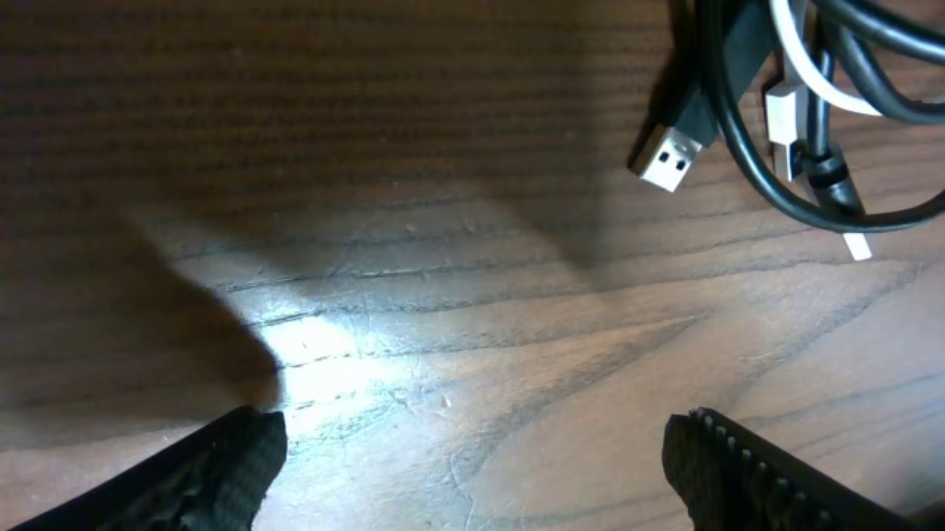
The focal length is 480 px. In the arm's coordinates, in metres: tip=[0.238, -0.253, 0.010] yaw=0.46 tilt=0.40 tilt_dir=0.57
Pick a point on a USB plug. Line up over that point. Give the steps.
USB plug: at (669, 157)
Going straight down, the gripper lands at: (436, 374)
Offset right in the image ~ 0.053 m
Offset up in the image ~ 0.049 m
Image right, in the arm's axes = (cos(yaw), sin(yaw)) = (cos(0.46), sin(0.46)) = (0.896, 0.444)
Image up, in the arm's axes = (-sin(yaw), cos(yaw)) = (-0.444, 0.896)
Move = offset right * image right + offset up * image up = 0.053 * (0.896, 0.444) + 0.049 * (-0.444, 0.896) = (0.026, 0.067) m
Target = tip + move = (0.238, -0.253) + (0.026, 0.067) = (0.264, -0.186) m
Length of the move = sqrt(0.026**2 + 0.067**2) = 0.072 m
Lined up before the move (within 0.02 m)? 0.072 >= 0.02, so no
